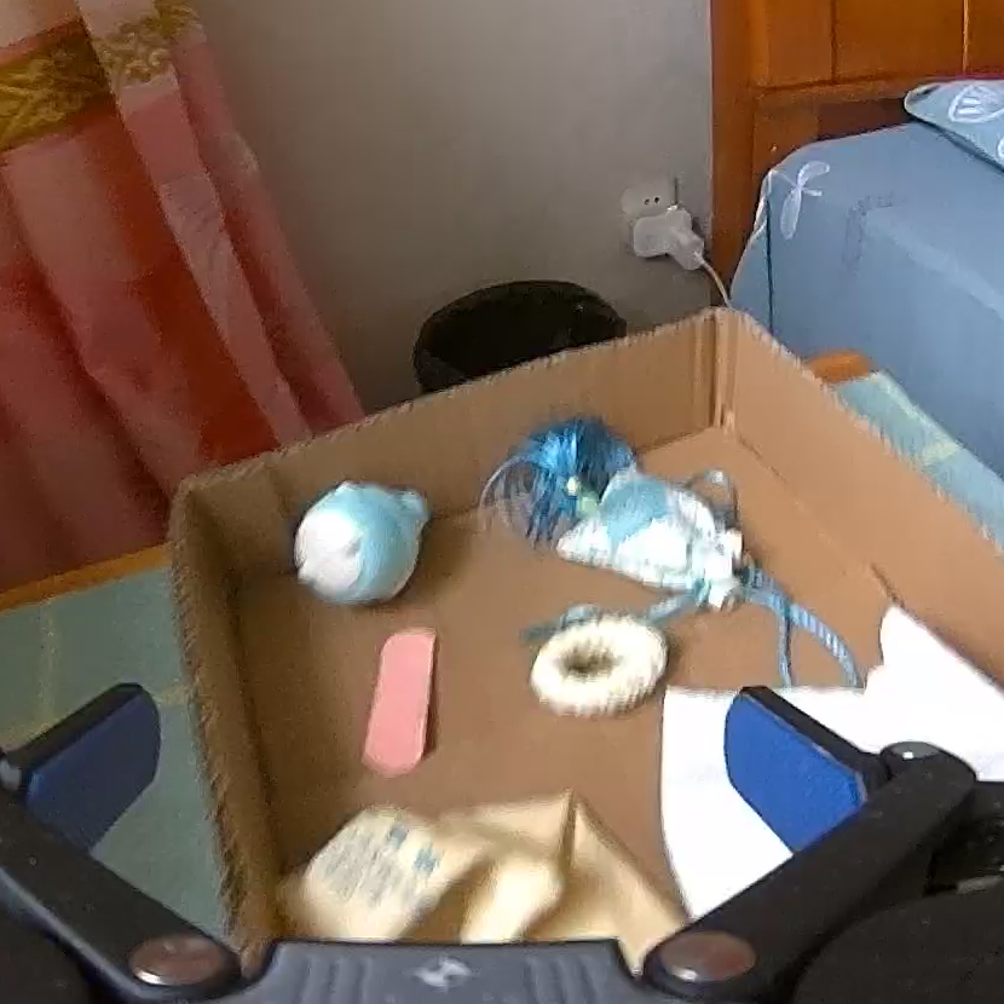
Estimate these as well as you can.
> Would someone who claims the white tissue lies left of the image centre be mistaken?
Yes.
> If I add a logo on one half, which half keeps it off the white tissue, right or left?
Left.
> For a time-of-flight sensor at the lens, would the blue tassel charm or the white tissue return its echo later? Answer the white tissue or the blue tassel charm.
The blue tassel charm.
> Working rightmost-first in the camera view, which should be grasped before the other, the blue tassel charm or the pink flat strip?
The blue tassel charm.
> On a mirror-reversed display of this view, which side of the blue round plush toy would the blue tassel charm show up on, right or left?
Left.
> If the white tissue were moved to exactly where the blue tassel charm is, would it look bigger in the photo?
No.
